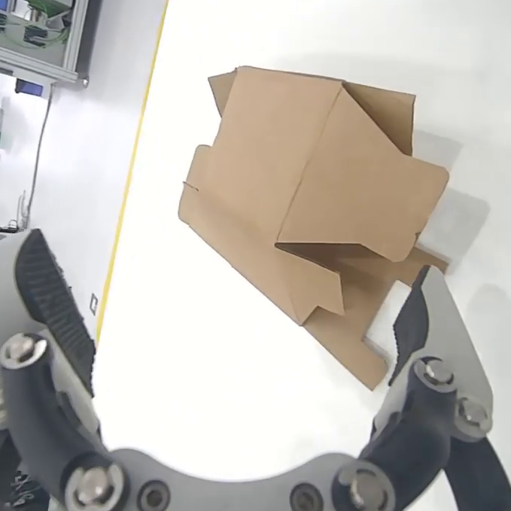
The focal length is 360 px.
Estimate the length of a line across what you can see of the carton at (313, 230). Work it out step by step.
Real span ≈ 13.5 cm
Edges: (292, 319), (349, 83)
Span in pixels = √((349 - 292)² + (319 - 83)²) = 243 px
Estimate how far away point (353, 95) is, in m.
0.155
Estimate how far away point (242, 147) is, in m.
0.206
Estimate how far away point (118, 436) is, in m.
0.433
